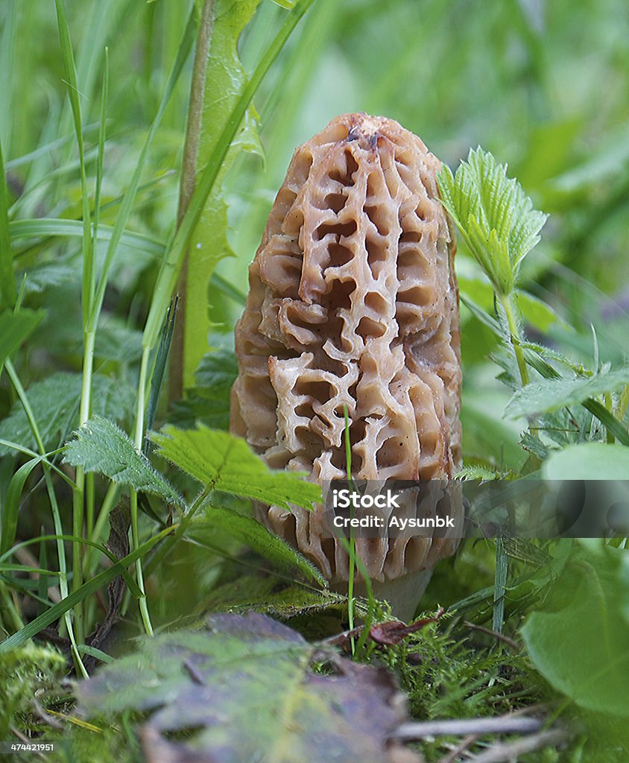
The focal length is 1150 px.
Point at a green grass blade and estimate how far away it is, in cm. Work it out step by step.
Position in the image: (139, 167)
Endpoints: (89, 323), (192, 11)
Size in pixels = √((192 - 89)² + (323 - 11)²) = 329 px
True size ≈ 6.3 cm
Depth = focal length × true size / size in pixels = 1150 × 6.3 / 329 = 22.0 cm
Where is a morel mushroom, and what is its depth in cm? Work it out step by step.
Position in the image: (353, 331)
Endpoints: (346, 579), (357, 114)
Size in pixels = √((357 - 346)² + (579 - 114)²) = 465 px
True size ≈ 8.8 cm
Depth = focal length × true size / size in pixels = 1150 × 8.8 / 465 = 21.8 cm
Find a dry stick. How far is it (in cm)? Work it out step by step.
Position in the image: (466, 728)
Endpoints: (390, 735), (542, 723)
Size in pixels = √((542 - 390)² + (735 - 723)²) = 152 px
True size ≈ 2.2 cm
Depth = focal length × true size / size in pixels = 1150 × 2.2 / 152 = 16.6 cm
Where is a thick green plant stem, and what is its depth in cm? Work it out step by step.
Position in the image: (514, 335)
Endpoints: (505, 294), (525, 385)
Size in pixels = √((525 - 505)² + (385 - 294)²) = 93 px
True size ≈ 1.7 cm
Depth = focal length × true size / size in pixels = 1150 × 1.7 / 93 = 21.0 cm
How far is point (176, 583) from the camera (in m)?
0.233
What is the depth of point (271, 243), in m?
0.219
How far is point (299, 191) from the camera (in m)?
0.219
